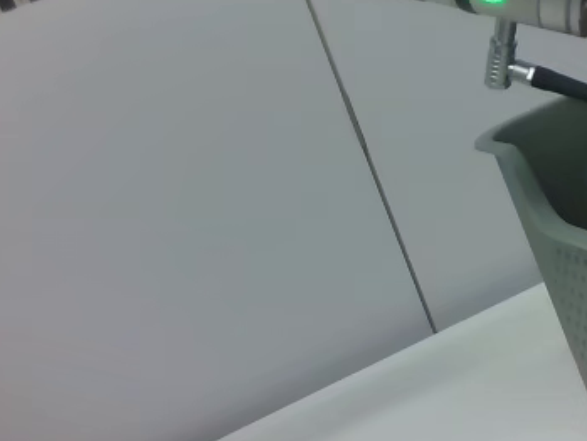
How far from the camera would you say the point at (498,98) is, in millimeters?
862 mm
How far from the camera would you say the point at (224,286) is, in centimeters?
84.0 cm
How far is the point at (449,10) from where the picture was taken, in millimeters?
842 mm
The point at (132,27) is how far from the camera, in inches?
31.5 in
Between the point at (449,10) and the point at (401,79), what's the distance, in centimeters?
7.1 cm
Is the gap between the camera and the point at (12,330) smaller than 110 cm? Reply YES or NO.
YES
